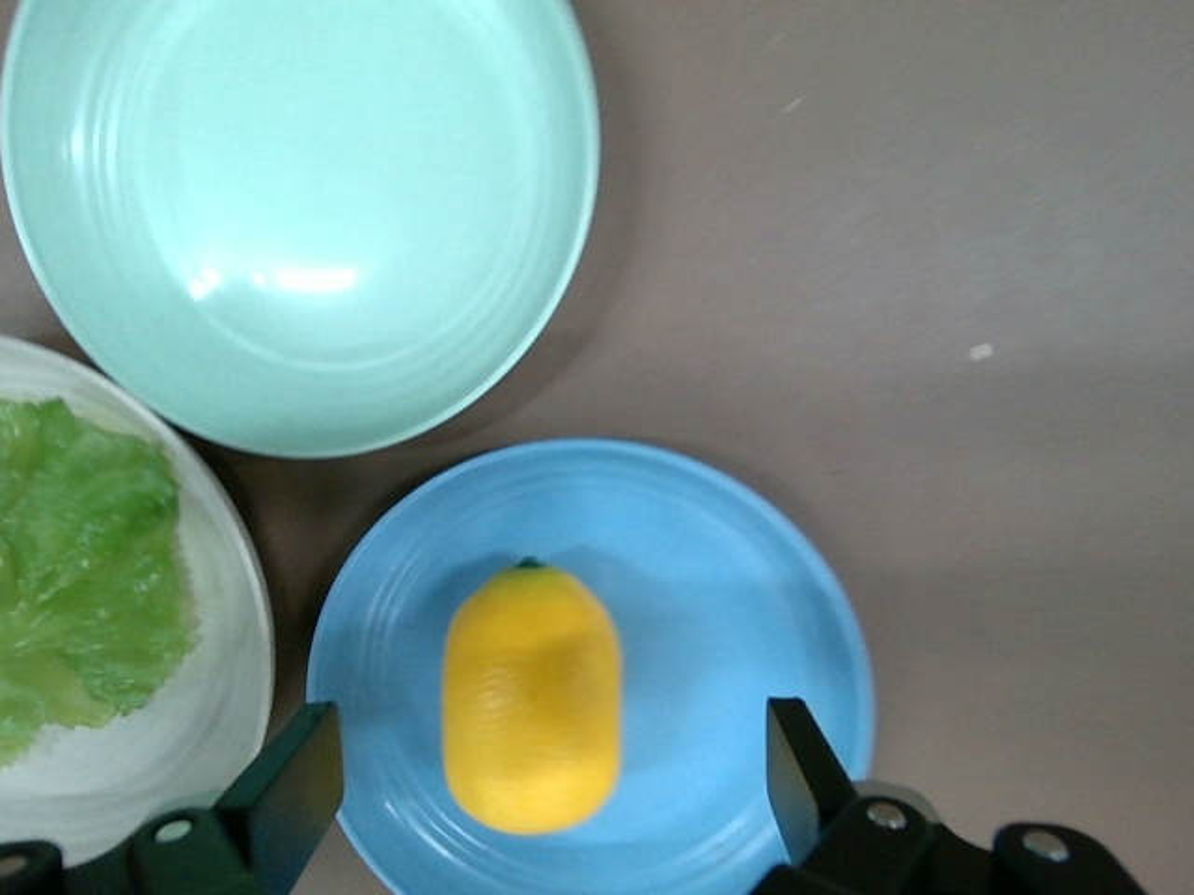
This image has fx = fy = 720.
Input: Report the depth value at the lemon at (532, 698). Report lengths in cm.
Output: 21.9 centimeters.
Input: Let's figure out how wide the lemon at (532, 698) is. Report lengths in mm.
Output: 56 millimeters.
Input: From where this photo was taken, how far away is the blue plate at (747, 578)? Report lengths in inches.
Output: 10.0 inches.
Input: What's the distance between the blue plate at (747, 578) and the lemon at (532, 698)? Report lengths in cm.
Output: 8.6 centimeters.
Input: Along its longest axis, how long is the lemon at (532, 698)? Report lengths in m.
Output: 0.082 meters.
